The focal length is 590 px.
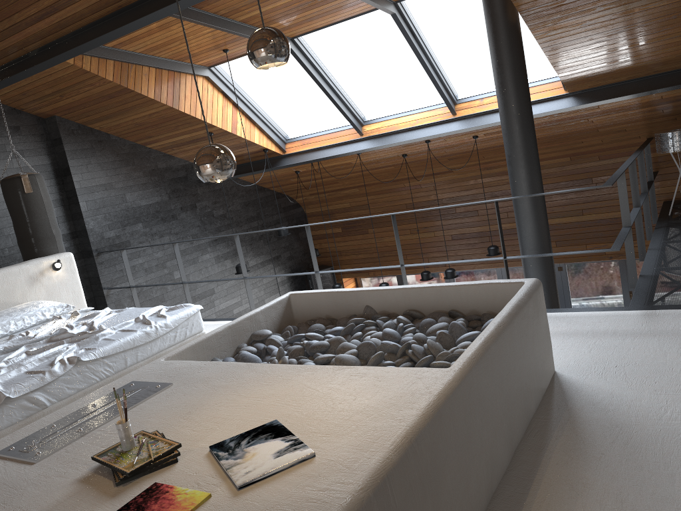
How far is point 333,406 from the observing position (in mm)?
2228

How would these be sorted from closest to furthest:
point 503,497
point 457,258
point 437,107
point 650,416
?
point 503,497 < point 650,416 < point 437,107 < point 457,258

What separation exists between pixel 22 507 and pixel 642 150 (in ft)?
21.6

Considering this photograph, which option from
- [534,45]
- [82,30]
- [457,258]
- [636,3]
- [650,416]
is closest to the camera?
[650,416]

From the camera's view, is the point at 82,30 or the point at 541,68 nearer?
the point at 82,30

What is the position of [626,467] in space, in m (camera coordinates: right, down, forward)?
(1.19, 0.89, 2.46)

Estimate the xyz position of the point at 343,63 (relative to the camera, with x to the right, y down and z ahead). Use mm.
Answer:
(35, -2259, 6988)

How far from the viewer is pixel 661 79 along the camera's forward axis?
5947mm

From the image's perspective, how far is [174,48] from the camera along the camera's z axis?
6.43 meters

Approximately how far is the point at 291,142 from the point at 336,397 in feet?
21.6

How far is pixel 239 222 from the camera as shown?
9.67 metres

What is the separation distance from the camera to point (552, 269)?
5352 mm

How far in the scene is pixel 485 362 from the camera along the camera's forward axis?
2.52 meters

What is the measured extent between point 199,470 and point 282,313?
2.32 m

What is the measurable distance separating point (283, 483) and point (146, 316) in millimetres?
2837

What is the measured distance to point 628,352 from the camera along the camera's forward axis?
3.56 metres

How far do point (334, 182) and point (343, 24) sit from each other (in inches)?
148

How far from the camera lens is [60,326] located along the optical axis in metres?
4.60

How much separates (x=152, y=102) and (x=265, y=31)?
17.2ft

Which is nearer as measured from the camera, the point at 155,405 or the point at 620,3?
the point at 155,405

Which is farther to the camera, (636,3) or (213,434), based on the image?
(636,3)

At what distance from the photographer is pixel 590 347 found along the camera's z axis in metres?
3.74

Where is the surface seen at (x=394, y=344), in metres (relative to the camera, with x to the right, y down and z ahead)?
(0.29, 0.49, 3.15)
